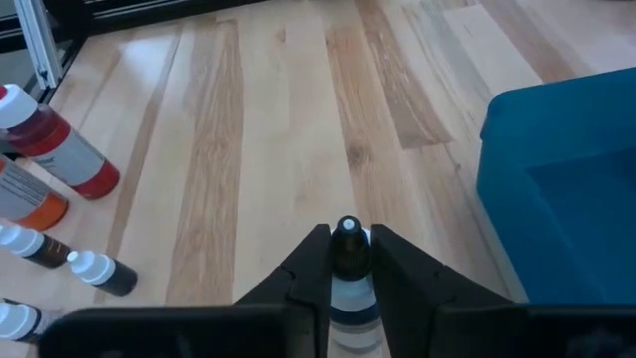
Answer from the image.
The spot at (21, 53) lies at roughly 17.6 in from the camera.
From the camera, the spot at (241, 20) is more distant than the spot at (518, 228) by 9.2 in.
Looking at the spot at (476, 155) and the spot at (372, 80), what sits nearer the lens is the spot at (476, 155).
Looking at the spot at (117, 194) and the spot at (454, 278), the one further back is the spot at (117, 194).
